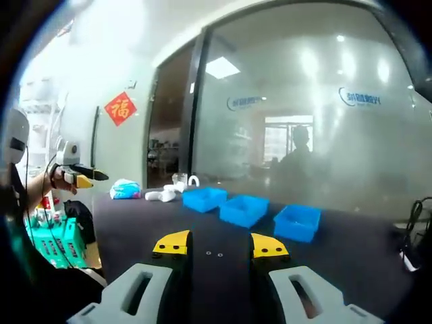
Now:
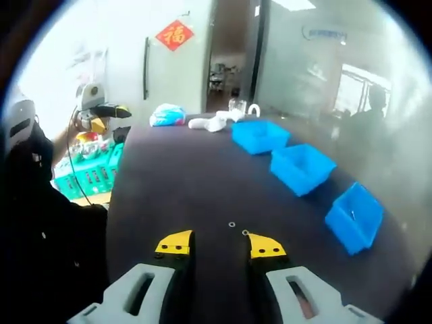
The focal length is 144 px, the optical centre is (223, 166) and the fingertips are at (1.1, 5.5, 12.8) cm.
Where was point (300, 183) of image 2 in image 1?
[246, 218]
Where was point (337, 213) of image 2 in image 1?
[283, 224]
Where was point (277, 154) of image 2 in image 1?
[223, 206]
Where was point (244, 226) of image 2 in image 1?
[218, 252]
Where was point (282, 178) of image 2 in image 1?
[232, 221]
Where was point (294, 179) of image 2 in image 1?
[241, 217]
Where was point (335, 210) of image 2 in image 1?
[280, 223]
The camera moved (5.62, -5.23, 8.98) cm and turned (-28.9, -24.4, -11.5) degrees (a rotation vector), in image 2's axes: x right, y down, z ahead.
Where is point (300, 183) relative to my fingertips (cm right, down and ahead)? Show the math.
In image 1: (246, 218)
Lens distortion: too large to triangulate
Depth by eye ≈ 26.0 cm
Right of the camera ≈ 15.6 cm
Down from the camera ≈ 3.5 cm
From the fingertips = (right, down, depth) - fingertips = (15.6, 3.5, 26.0) - (1.1, 5.5, 12.8) = (14.5, -2.0, 13.2) cm
If I closed now, would that point be between the fingertips? no
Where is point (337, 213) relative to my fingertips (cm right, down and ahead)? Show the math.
In image 1: (283, 224)
Lens distortion: too large to triangulate
Depth by eye ≈ 18.7 cm
Right of the camera ≈ 20.5 cm
Down from the camera ≈ 8.5 cm
From the fingertips = (right, down, depth) - fingertips = (20.5, 8.5, 18.7) - (1.1, 5.5, 12.8) = (19.4, 3.0, 5.9) cm
If I closed now, would that point be between the fingertips? no
